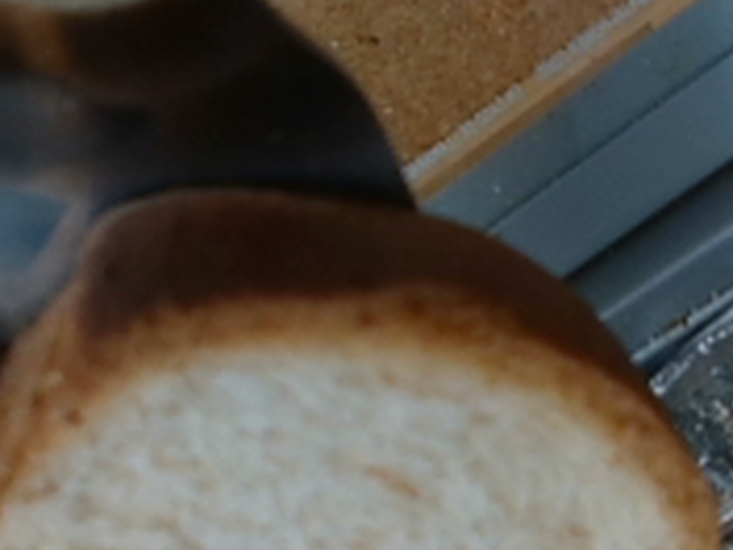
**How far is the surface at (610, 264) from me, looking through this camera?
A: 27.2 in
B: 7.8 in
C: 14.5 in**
B

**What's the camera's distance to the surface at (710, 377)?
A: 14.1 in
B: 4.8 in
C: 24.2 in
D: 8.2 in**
D

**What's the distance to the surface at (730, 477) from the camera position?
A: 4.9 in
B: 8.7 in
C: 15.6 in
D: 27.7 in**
B

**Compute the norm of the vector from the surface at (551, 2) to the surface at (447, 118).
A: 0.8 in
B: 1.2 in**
B

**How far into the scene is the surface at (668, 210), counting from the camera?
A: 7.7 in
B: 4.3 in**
A

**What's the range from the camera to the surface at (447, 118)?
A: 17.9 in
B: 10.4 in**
B

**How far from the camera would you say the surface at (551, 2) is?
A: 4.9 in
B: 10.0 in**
B

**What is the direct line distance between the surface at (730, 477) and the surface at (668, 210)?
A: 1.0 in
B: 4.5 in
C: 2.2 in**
C

